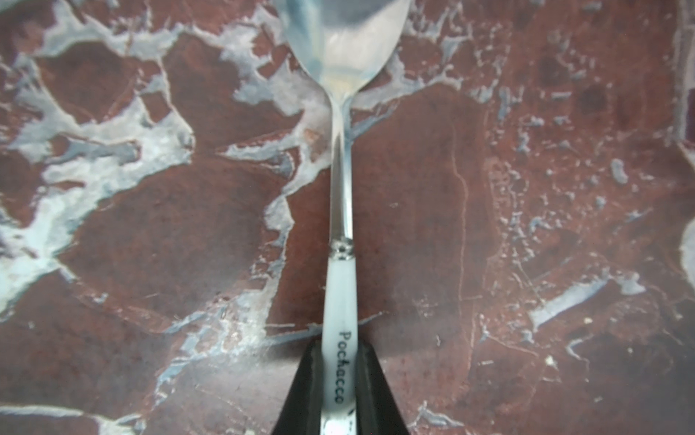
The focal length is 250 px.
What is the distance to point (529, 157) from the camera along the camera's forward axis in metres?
0.088

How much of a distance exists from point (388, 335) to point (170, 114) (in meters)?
0.104

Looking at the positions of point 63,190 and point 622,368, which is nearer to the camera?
point 63,190

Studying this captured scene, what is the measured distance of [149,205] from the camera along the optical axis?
0.079m

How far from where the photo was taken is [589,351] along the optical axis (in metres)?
0.110

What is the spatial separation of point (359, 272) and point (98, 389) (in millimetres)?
107

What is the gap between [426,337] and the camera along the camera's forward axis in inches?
3.94

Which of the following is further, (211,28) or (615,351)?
(615,351)

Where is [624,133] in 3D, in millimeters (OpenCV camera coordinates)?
(98, -28, 90)

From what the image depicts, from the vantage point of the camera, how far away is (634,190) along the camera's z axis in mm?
95

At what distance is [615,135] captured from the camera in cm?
9.0

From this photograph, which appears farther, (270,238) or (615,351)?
(615,351)

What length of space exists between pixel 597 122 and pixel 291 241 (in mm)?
114

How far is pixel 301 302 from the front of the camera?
92mm

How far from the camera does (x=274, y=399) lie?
0.326 feet

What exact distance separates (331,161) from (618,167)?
0.105 metres

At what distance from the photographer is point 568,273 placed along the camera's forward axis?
100 mm

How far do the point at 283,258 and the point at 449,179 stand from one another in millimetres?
64

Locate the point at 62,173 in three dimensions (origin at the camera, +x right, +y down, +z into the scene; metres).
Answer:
(-0.089, -0.013, 0.074)

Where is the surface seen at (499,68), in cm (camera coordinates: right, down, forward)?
(4.9, -4.5, 8.0)

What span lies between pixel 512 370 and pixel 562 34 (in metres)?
0.119
